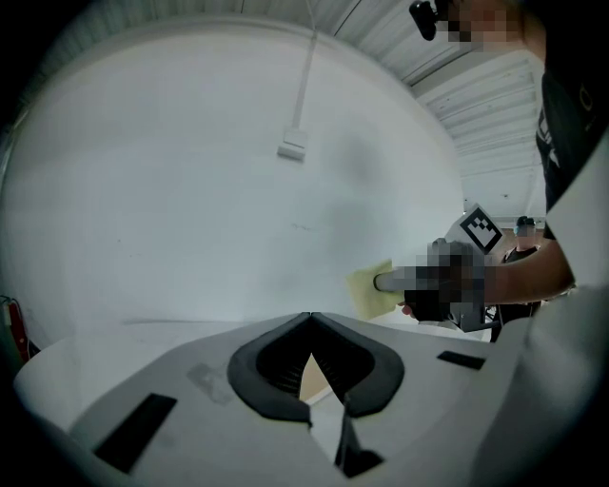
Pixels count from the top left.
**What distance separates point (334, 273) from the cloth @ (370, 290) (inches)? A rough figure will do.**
Approximately 12 inches.

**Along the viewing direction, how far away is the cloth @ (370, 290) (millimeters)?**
It's about 182 millimeters away.

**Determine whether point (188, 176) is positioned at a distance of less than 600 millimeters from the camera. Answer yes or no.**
yes

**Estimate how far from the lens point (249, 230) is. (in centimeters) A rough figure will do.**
Close to 39 centimeters.

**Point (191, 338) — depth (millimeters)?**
That's 261 millimeters.

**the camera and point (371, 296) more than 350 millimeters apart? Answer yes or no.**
no

